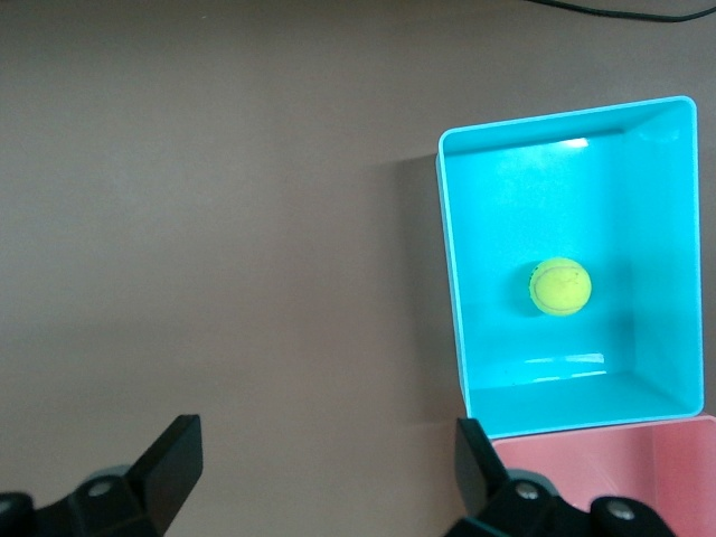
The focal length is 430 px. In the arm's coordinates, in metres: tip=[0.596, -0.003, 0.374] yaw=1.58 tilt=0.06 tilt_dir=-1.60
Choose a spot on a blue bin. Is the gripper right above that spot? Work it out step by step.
Blue bin: at (453, 267)
Where the gripper would land: (366, 284)
Error right in the picture ≈ 0.091 m
Error up in the picture ≈ 0.030 m
Picture right, in the arm's axes = (cos(yaw), sin(yaw)) = (cos(1.58), sin(1.58)) = (-0.009, 1.000)
Picture up, in the arm's axes = (-sin(yaw), cos(yaw)) = (-1.000, -0.009)
Move = error right × picture right + error up × picture up = 0.091 × (-0.009, 1.000) + 0.030 × (-1.000, -0.009) = (-0.031, 0.091) m
Goal = tip + move = (0.596, -0.003) + (-0.031, 0.091) = (0.565, 0.088) m
Length of the move = √((-0.031)² + 0.091²) = 0.096 m
Lined up (within 0.02 m)? 0.096 ≥ 0.02, so no
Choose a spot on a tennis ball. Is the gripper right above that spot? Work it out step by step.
Tennis ball: at (559, 286)
Where the gripper would land: (366, 284)
Error right in the picture ≈ 0.211 m
Error up in the picture ≈ 0.006 m
Picture right, in the arm's axes = (cos(yaw), sin(yaw)) = (cos(1.58), sin(1.58)) = (-0.009, 1.000)
Picture up, in the arm's axes = (-sin(yaw), cos(yaw)) = (-1.000, -0.009)
Move = error right × picture right + error up × picture up = 0.211 × (-0.009, 1.000) + 0.006 × (-1.000, -0.009) = (-0.008, 0.211) m
Goal = tip + move = (0.596, -0.003) + (-0.008, 0.211) = (0.588, 0.208) m
Length of the move = √((-0.008)² + 0.211²) = 0.211 m
Lined up (within 0.02 m)? 0.211 ≥ 0.02, so no
